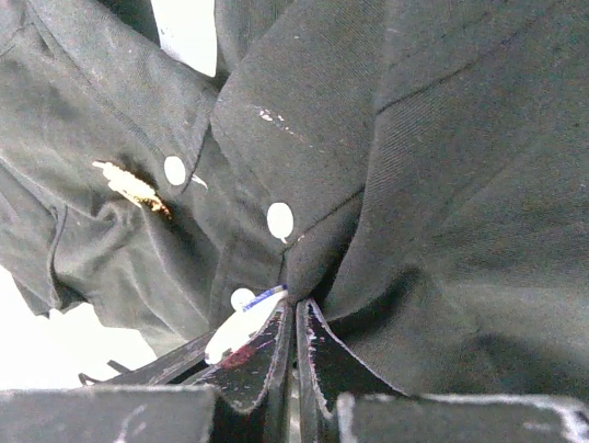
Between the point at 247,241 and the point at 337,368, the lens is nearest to the point at 337,368.
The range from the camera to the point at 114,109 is 19 centimeters.
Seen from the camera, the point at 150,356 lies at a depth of 45 centimeters.
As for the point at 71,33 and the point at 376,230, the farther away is the point at 71,33.
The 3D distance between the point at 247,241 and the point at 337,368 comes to 10 centimeters.
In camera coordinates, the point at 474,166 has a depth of 11 centimeters.
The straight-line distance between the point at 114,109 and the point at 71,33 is 3 centimeters.
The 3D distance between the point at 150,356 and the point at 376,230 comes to 40 centimeters.
